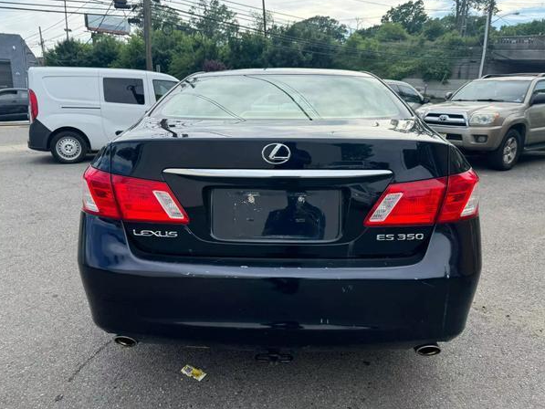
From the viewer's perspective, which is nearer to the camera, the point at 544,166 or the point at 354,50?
the point at 544,166

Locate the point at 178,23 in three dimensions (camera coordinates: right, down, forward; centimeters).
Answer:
(-1324, -2552, 6481)

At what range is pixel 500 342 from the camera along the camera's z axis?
277 centimetres

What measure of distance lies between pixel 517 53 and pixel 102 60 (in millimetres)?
46800

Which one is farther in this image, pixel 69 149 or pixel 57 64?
pixel 57 64

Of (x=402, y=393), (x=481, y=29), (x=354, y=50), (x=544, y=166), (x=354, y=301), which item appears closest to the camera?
(x=354, y=301)

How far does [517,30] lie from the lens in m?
72.0

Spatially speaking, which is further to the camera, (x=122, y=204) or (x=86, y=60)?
(x=86, y=60)

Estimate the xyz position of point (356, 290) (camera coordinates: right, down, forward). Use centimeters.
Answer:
(34, 35, 187)

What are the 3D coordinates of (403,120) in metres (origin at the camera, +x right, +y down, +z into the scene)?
(0.70, -0.44, 2.45)

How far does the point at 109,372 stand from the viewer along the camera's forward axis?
245cm

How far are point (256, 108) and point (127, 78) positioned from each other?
25.4ft

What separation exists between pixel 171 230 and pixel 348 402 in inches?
47.4

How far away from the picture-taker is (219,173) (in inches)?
73.3

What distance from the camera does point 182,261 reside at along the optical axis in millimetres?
1929

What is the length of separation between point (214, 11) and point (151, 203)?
77780 millimetres

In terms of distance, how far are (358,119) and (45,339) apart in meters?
2.23

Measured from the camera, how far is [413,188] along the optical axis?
190 centimetres

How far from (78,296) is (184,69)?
4786cm

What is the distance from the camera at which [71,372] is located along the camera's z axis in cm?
244

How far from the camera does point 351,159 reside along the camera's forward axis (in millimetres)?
1876

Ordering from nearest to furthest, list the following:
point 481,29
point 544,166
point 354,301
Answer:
point 354,301
point 544,166
point 481,29

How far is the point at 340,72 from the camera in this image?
11.1 feet
